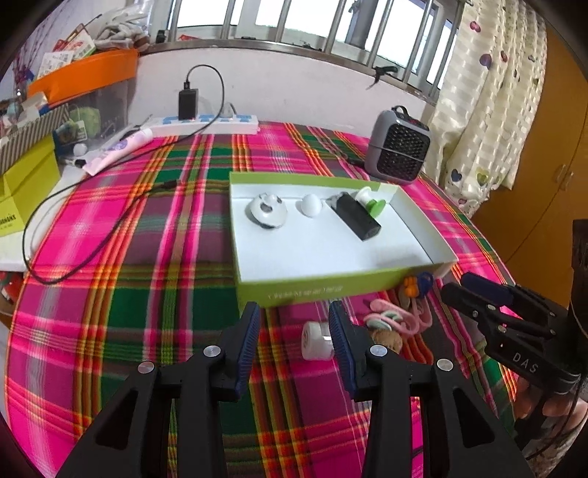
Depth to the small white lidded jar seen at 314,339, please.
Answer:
Somewhere near 13.2cm.
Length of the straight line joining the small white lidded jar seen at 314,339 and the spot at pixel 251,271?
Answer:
They're about 8.5cm apart.
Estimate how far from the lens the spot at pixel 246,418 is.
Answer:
The depth is 11.3cm.
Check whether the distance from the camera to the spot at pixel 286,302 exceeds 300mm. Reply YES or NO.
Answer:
NO.
